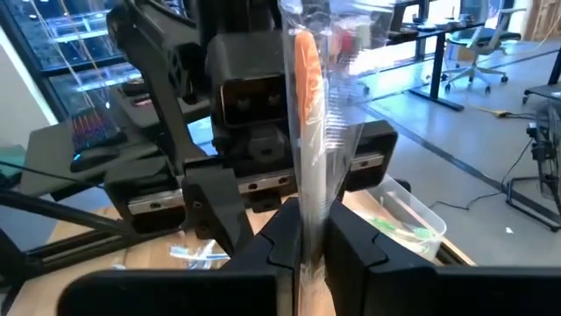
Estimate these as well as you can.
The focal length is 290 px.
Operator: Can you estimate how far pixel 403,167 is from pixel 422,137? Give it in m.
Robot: Somewhere around 0.53m.
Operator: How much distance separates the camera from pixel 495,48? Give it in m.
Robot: I'd say 2.91m.
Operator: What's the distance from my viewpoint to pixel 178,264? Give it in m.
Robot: About 0.53m.
